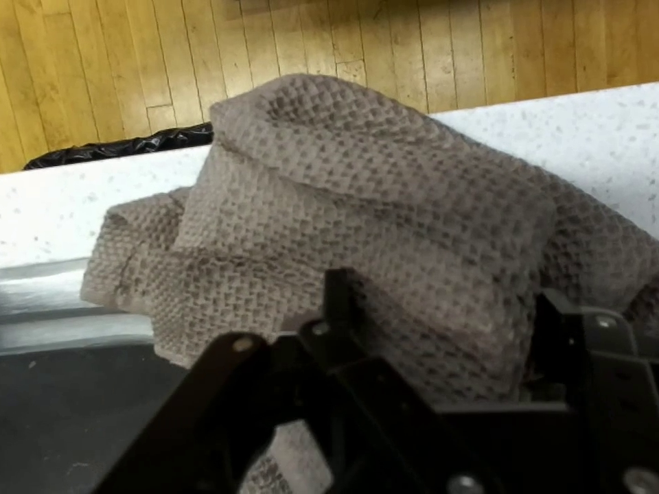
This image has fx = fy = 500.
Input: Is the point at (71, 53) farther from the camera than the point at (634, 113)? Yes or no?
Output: yes
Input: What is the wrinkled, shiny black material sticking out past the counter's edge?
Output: Black plastic, probably a bin bag
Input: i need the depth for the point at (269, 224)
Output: roughly 0.162 m
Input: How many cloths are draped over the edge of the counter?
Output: One
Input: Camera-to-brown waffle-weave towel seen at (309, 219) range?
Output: roughly 0.157 m
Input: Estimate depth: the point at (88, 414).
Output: roughly 0.234 m
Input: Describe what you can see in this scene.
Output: A crumpled, textured grey-brown towel lies over the edge of a speckled white counter, next to a metal rim and a dark area. Black gripper parts are in the foreground. A wooden floor and a bit of black plastic are visible beyond the counter.
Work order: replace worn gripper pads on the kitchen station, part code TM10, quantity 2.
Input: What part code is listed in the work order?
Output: The part code listed is TM10.
